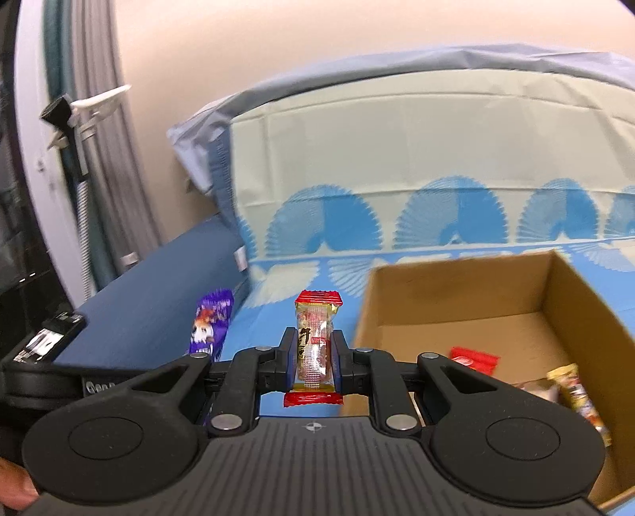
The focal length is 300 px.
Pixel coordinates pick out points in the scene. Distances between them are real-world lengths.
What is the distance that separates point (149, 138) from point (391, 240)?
2.974ft

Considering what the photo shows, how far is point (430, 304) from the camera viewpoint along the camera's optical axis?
402 millimetres

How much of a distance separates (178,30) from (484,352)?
1.195 meters

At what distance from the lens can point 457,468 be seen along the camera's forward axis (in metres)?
0.039

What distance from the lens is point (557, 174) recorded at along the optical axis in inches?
19.67

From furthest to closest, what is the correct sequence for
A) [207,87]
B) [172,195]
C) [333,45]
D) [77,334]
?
[172,195] → [207,87] → [333,45] → [77,334]

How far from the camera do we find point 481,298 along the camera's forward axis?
377 mm

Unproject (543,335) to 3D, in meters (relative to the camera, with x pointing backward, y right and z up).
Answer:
(-0.315, 0.320, -0.097)

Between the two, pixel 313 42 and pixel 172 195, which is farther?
pixel 172 195

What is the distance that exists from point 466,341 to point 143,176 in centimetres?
111.6

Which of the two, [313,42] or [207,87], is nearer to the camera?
[313,42]

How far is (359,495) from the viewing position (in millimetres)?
37

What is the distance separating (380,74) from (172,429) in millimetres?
730

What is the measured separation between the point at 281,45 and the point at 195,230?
579 millimetres

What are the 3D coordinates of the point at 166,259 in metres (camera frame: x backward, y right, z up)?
(-0.521, -0.286, 0.012)

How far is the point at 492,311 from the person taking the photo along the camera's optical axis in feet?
1.252

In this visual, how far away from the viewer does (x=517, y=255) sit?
0.336m

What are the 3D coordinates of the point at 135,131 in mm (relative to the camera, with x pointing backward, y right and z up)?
(-880, -677, 505)

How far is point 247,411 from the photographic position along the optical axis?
6.0cm

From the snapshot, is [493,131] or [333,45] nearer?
[493,131]

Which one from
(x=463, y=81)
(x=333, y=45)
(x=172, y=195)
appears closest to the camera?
(x=463, y=81)

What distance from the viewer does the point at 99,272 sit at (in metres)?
0.749

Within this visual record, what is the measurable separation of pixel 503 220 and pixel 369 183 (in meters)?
0.325
